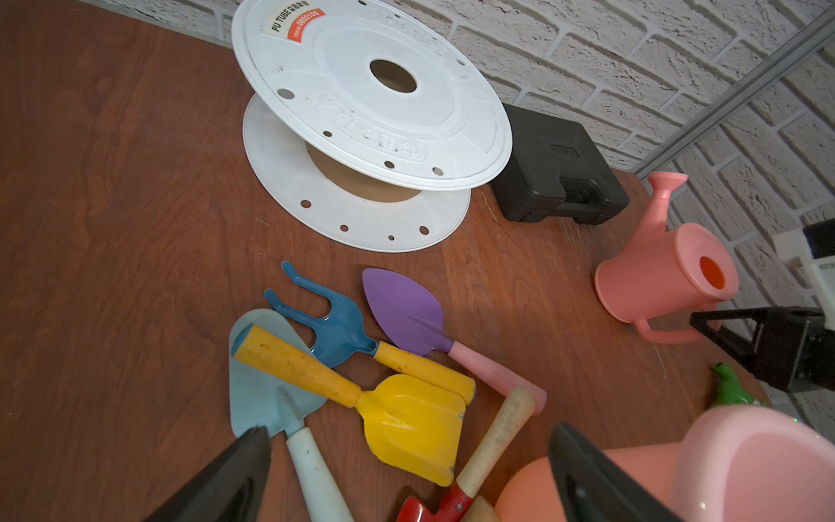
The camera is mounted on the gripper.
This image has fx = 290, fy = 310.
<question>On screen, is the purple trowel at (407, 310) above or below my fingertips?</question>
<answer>above</answer>
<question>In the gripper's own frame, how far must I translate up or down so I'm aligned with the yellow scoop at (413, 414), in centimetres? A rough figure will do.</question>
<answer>down: 13 centimetres</answer>
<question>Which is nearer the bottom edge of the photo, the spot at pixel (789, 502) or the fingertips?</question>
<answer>the spot at pixel (789, 502)</answer>
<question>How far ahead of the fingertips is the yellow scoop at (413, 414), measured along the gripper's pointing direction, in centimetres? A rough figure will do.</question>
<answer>11 centimetres</answer>
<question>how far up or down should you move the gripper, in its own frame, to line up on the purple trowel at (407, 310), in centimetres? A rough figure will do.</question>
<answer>down: 8 centimetres</answer>
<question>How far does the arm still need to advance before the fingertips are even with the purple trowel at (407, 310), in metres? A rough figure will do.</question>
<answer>0.19 metres</answer>
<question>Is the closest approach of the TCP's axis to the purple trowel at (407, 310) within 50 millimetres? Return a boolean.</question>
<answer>false</answer>
